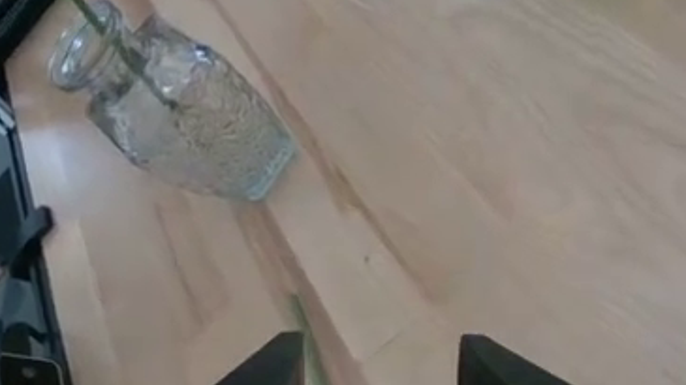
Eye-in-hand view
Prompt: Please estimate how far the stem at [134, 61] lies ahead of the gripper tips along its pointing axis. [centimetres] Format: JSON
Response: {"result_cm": 19.3}

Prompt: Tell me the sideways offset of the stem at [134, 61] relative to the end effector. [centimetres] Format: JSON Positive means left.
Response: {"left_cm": 9.9}

